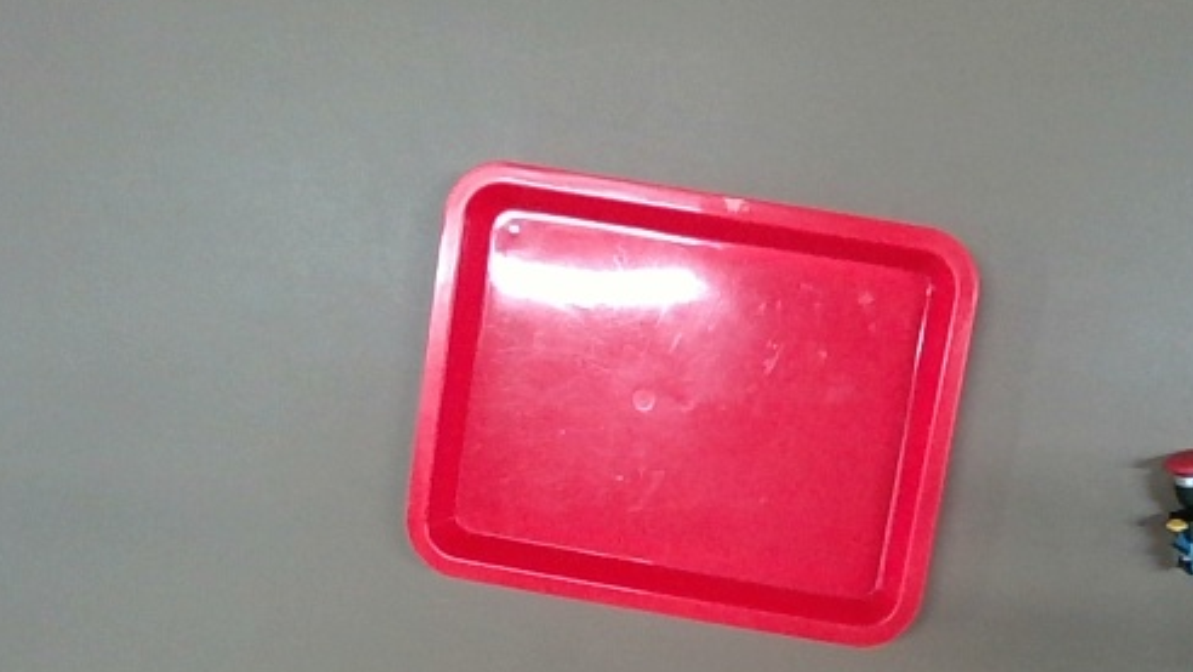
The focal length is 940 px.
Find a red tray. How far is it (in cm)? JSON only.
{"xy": [689, 399], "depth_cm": 61.7}
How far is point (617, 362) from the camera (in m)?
0.617
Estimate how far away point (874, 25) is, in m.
0.586
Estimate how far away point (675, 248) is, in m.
0.607
